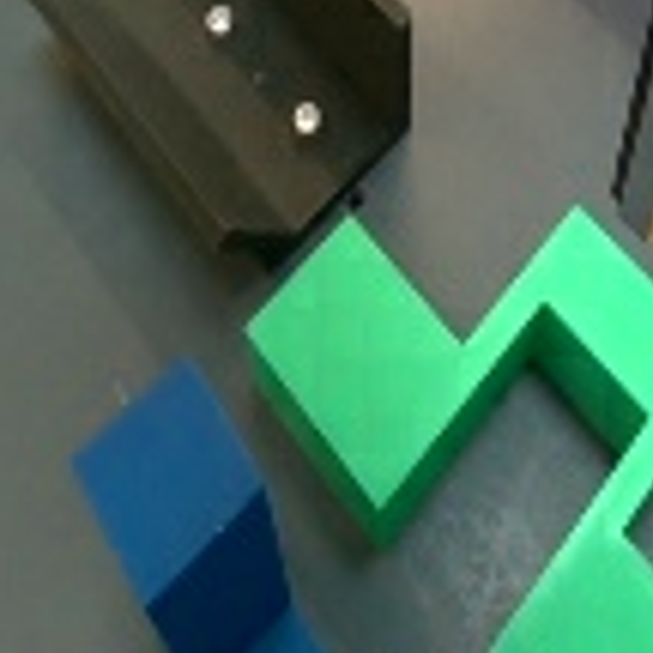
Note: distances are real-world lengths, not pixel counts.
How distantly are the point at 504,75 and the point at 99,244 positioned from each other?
159mm

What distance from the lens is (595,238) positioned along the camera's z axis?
0.974 ft

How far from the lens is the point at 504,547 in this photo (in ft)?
0.97

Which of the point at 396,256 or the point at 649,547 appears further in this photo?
the point at 396,256

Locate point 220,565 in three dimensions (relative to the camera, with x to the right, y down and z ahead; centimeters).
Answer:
(-2.2, 3.7, 20.9)

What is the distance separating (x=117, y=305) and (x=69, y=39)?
2.83 inches

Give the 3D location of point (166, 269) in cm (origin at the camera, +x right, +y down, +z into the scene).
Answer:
(-5.6, -1.6, 33.7)

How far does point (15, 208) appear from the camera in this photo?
1.145ft

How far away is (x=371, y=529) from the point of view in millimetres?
290

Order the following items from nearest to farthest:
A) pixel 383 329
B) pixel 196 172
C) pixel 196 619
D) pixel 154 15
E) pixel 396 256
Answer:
pixel 196 619 < pixel 383 329 < pixel 196 172 < pixel 396 256 < pixel 154 15

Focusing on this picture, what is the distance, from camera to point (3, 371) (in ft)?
1.07

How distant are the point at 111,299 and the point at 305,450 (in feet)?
0.26

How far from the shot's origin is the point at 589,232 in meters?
0.30

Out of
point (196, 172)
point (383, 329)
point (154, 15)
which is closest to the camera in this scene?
point (383, 329)

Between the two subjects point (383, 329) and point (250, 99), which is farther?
point (250, 99)

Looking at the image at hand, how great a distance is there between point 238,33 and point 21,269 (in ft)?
0.34

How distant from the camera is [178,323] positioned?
1.081ft

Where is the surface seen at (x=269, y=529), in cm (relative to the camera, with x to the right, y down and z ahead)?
(-1.2, 3.3, 21.8)

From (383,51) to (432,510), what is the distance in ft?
0.39

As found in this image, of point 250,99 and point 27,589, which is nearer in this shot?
point 27,589

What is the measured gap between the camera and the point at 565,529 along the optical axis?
29.7 cm

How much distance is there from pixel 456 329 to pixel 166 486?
0.472 ft

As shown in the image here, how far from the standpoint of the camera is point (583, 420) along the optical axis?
0.31 meters
